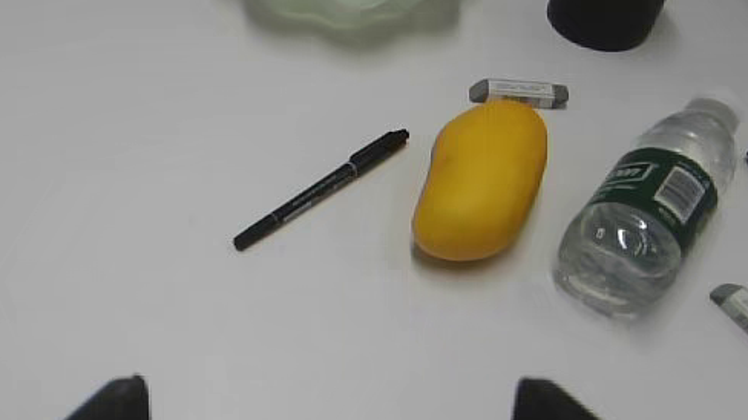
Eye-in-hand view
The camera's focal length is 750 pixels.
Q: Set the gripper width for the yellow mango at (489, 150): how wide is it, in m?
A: The yellow mango at (489, 150): about 0.061 meters.
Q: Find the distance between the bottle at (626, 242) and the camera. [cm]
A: Close to 39.0 centimeters.
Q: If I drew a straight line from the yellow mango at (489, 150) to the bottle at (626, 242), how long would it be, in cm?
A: That's roughly 8.6 centimeters.
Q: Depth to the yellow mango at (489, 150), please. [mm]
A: It's 418 millimeters away.
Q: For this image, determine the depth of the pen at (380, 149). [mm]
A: The depth is 477 millimeters.
